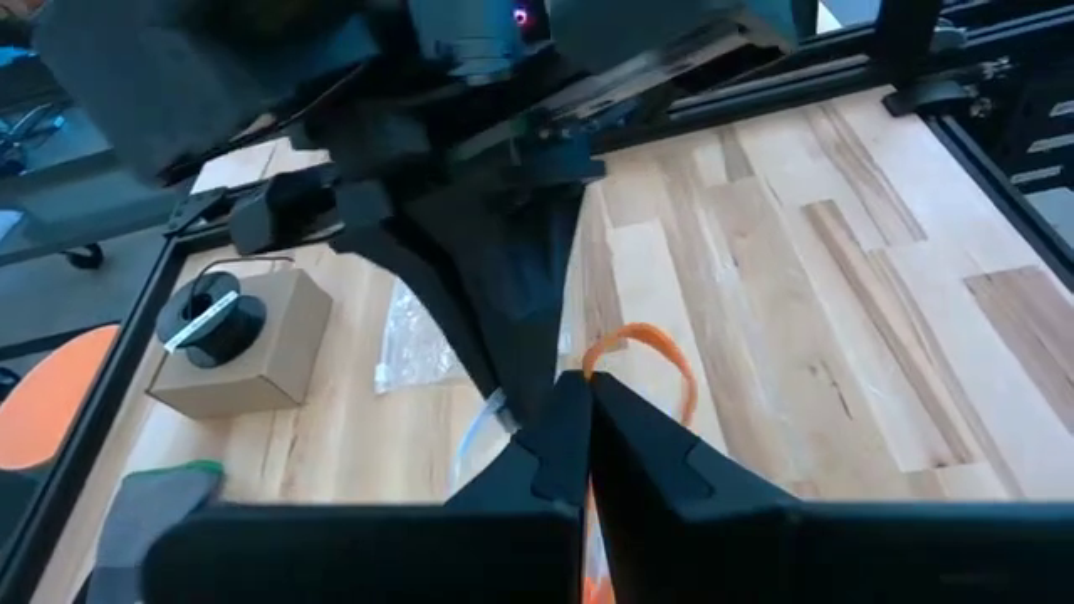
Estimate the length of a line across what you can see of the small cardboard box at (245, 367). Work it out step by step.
Real size ≈ 14.3 cm
Edges: (195, 418), (323, 290)
Size in pixels = sqrt((323 - 195)^2 + (418 - 290)^2) = 181 px
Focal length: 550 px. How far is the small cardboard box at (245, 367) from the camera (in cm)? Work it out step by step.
Depth = focal length * real size / size in pixels = 550 * 14.3 / 181 = 43.5 cm
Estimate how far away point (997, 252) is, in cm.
36.1
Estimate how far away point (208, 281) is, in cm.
41.5
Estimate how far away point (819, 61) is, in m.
0.497
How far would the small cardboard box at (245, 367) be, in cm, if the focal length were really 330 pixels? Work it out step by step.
Depth = focal length * real size / size in pixels = 330 * 14.3 / 181 = 26.1 cm
